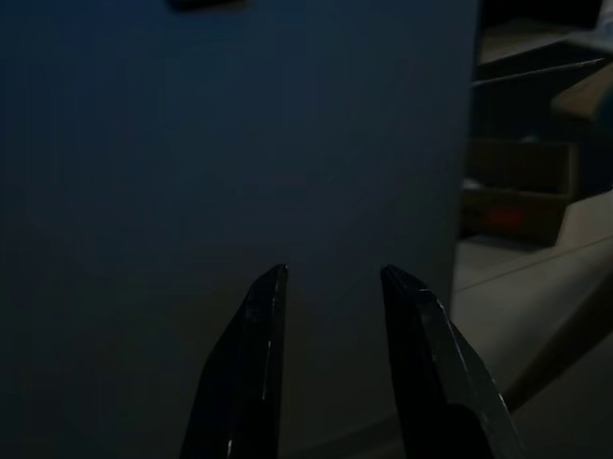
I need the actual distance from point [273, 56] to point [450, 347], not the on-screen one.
roughly 0.305 m
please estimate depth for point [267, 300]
roughly 0.091 m
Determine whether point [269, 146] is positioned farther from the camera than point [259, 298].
yes
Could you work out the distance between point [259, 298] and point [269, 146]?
roughly 0.293 m
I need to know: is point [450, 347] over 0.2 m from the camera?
no
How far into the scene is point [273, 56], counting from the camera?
roughly 0.325 m
